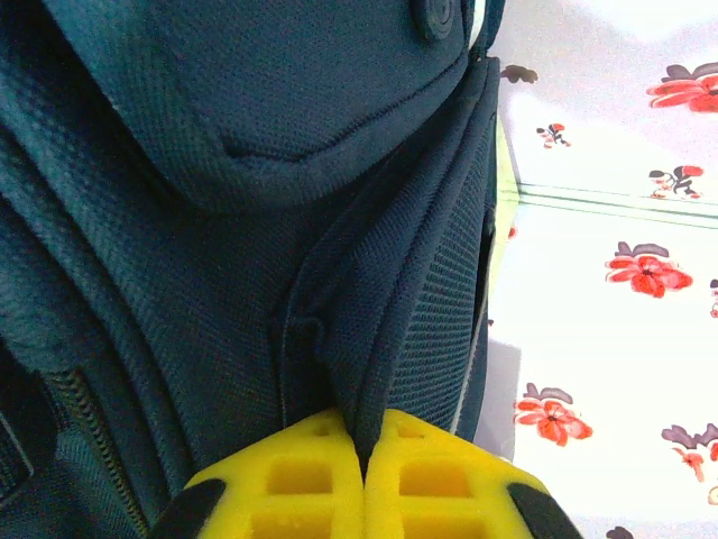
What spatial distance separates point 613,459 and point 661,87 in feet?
1.699

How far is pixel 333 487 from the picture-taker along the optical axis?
0.206 ft

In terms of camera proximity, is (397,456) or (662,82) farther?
(662,82)

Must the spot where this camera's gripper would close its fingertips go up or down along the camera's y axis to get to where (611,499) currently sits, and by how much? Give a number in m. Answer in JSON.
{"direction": "down", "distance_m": 0.308}

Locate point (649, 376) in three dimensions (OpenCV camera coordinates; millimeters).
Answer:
(439, 163, 660)

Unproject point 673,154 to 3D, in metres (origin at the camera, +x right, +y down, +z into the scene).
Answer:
(0.412, -0.150, 0.571)

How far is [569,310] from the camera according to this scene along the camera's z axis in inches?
28.75

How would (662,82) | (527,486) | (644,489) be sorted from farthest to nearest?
(644,489)
(662,82)
(527,486)

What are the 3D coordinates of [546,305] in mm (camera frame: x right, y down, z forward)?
(320, 63, 747)

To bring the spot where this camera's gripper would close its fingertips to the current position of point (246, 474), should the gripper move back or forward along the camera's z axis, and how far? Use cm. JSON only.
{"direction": "back", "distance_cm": 3.0}

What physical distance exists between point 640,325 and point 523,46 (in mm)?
470

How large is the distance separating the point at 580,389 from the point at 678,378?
0.436 feet

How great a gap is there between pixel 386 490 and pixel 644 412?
0.750 m

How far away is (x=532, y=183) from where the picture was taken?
76.8cm

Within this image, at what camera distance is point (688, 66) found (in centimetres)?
43.0

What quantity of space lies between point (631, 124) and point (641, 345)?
13.45 inches

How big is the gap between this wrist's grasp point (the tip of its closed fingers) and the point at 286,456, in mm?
28

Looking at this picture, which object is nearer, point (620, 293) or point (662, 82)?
point (662, 82)

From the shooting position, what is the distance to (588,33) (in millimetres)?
425

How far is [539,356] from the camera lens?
28.84 inches

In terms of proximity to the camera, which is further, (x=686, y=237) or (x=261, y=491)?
(x=686, y=237)

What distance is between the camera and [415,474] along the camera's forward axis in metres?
0.069

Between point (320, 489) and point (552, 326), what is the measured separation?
2.443ft

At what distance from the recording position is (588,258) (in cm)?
73.8

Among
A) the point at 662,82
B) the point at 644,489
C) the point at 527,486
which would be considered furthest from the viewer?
the point at 644,489

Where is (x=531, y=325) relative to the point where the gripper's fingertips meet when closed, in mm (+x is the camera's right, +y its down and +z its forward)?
(293, 66, 655)

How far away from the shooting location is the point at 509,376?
2.438 ft
